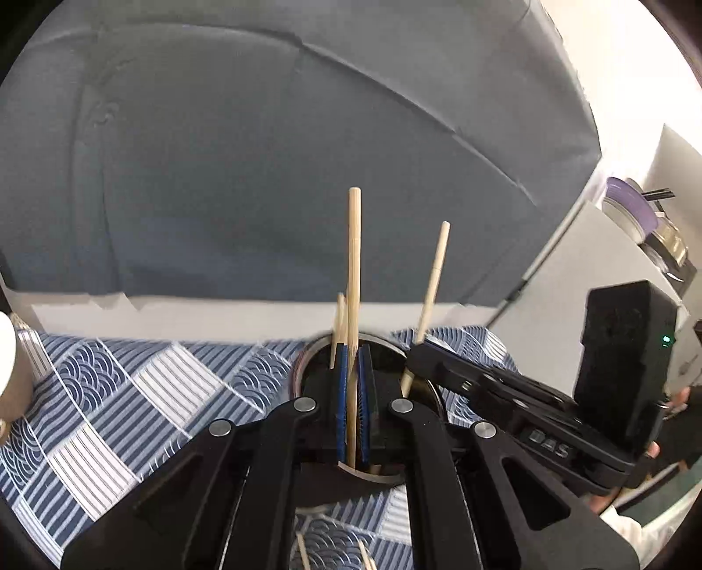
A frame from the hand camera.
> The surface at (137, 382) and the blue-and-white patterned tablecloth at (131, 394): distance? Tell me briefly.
About 16mm, straight-line.
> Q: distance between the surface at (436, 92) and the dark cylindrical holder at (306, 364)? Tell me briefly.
About 296mm.
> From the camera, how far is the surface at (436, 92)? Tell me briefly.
Depth: 230mm.
